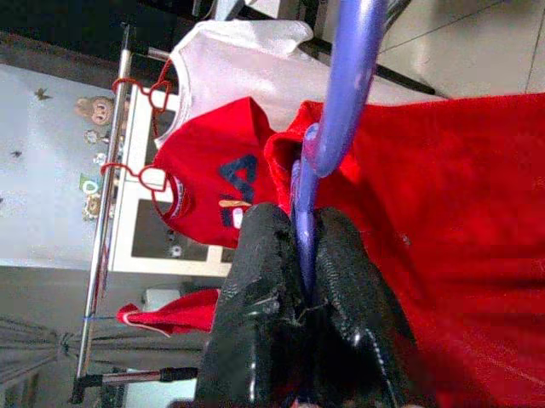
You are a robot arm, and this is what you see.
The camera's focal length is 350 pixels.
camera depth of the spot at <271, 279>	2.5 in
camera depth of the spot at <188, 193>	30.8 in
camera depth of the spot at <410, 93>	34.9 in
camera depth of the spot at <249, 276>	2.5 in
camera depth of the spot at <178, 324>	27.9 in
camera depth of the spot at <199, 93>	29.3 in
